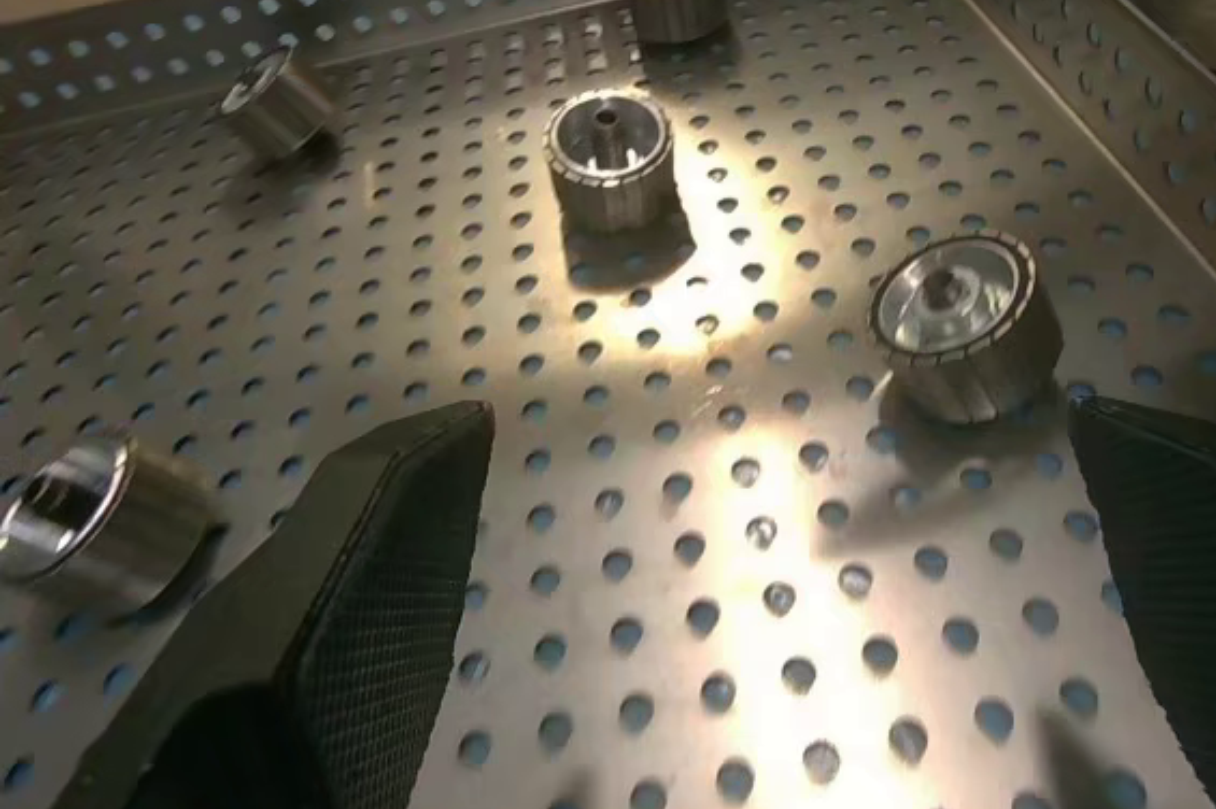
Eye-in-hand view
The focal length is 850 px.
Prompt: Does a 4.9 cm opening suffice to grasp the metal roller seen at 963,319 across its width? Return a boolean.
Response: true

